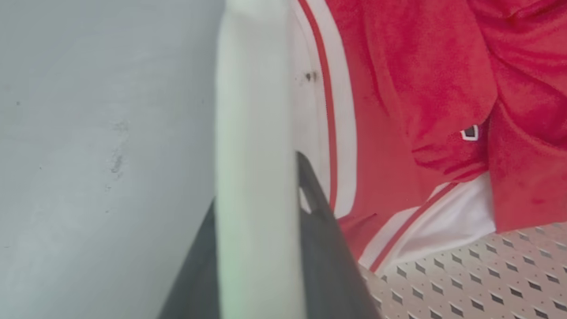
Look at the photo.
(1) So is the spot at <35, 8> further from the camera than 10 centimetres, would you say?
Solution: Yes.
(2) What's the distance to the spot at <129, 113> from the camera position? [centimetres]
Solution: 21.6 centimetres.
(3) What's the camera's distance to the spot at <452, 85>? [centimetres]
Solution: 19.1 centimetres.
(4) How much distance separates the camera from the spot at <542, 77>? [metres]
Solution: 0.184 metres.
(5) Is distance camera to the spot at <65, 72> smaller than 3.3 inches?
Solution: No.
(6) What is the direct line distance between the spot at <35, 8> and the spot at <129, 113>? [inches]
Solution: 2.8 inches.
